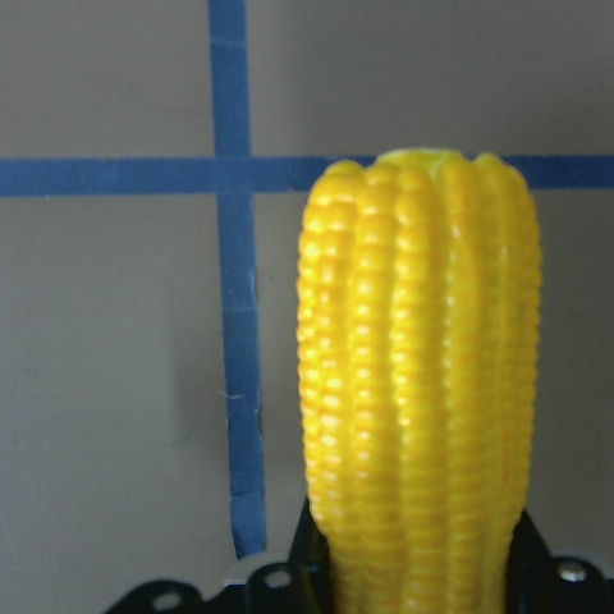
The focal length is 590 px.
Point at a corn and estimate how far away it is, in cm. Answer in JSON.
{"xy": [418, 243], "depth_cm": 10.5}
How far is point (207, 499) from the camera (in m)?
0.173
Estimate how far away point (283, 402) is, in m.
0.172
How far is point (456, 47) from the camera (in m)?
0.167
